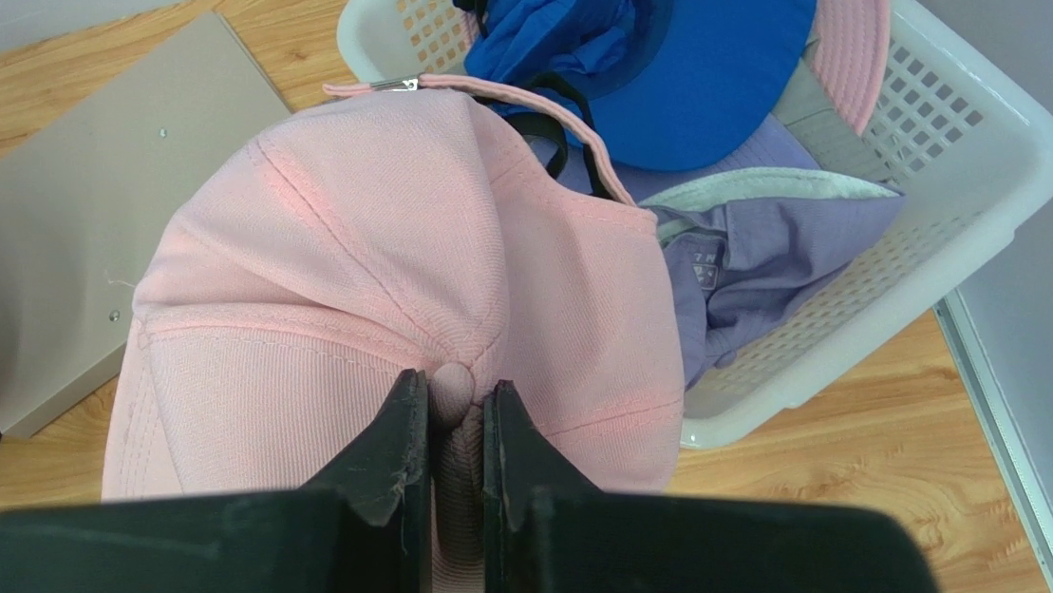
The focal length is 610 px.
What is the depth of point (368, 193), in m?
0.15
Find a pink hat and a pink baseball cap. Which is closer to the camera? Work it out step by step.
Pink hat: at (382, 250), depth ≈ 14.3 cm
Pink baseball cap: at (841, 31), depth ≈ 35.1 cm
Depths: 14.3 < 35.1
Answer: pink hat
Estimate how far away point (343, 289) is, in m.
0.14
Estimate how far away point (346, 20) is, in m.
0.38
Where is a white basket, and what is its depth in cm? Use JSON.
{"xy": [964, 136], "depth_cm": 33.8}
